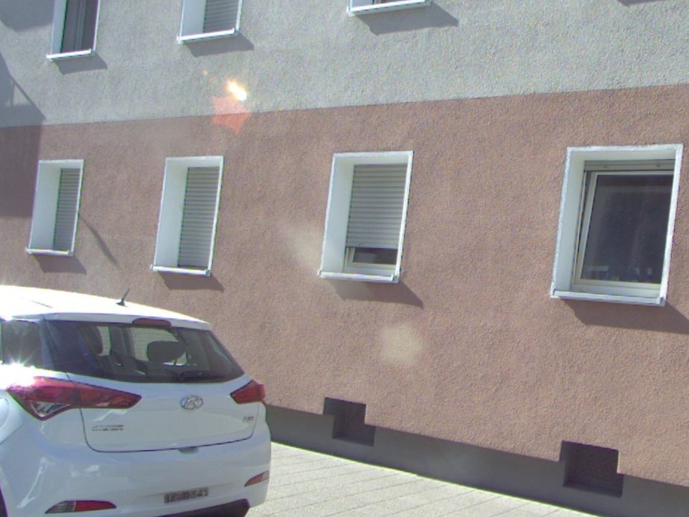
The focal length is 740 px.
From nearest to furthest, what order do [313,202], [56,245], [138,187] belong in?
[313,202], [138,187], [56,245]

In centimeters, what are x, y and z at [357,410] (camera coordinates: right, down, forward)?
(15, 162, 829)

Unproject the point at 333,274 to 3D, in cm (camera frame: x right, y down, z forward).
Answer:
(-11, 18, 861)

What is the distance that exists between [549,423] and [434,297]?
5.69ft

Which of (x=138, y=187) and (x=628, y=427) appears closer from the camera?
(x=628, y=427)

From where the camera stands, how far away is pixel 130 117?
11.0 m

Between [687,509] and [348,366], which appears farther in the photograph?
[348,366]

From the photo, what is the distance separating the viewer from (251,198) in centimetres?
932

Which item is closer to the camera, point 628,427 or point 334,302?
point 628,427

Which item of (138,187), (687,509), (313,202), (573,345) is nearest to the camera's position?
(687,509)

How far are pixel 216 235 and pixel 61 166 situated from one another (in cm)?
370

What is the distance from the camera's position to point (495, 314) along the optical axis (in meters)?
6.98

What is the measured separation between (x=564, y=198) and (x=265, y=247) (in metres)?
3.79

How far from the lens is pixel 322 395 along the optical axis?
26.9ft

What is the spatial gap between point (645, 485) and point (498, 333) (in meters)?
1.93

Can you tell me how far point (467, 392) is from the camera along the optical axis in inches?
277

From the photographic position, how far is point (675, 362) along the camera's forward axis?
19.1ft

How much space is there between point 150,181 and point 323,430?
164 inches

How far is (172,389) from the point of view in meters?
4.37

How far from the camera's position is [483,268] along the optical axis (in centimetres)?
712

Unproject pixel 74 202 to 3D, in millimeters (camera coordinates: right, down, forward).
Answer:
(-3896, -740, 12134)

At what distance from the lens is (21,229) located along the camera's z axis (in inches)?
485

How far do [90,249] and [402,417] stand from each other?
569cm
